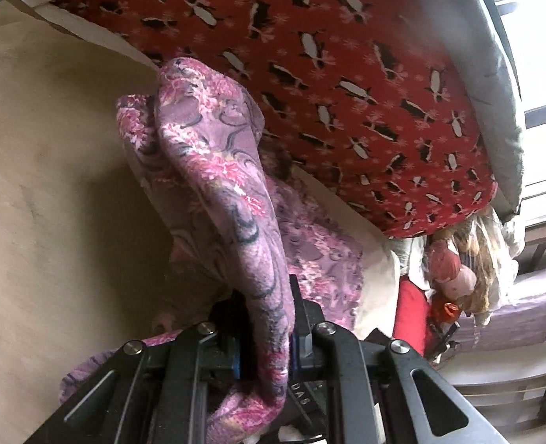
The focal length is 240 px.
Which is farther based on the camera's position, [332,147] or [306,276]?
[332,147]

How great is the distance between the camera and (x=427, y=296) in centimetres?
71.5

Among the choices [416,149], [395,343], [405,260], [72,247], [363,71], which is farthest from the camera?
[405,260]

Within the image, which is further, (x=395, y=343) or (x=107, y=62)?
(x=107, y=62)

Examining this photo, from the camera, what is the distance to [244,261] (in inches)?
2.86

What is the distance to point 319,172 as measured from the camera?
43.6 cm

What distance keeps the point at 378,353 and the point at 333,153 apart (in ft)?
1.18

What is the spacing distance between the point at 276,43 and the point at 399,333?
740 millimetres

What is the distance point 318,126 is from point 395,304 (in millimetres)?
437

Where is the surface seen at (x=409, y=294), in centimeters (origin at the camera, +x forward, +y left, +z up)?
(64.1, -42.4, -22.5)

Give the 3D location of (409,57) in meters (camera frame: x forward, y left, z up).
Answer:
(0.191, -0.153, 0.183)

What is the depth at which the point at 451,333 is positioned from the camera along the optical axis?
2.141 ft

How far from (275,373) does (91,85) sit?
0.29 metres

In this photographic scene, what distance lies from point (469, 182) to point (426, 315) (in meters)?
0.60

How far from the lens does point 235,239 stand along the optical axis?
0.240 feet

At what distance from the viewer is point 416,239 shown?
0.71 metres

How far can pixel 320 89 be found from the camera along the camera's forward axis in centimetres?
27.6

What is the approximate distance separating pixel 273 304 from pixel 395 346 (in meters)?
0.04

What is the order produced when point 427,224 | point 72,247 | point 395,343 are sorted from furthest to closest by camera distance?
point 427,224 > point 72,247 > point 395,343

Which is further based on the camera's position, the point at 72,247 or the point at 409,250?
the point at 409,250

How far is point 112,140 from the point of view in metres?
0.19

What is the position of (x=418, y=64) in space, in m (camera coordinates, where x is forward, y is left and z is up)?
(0.194, -0.166, 0.177)

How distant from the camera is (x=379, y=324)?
0.45 m
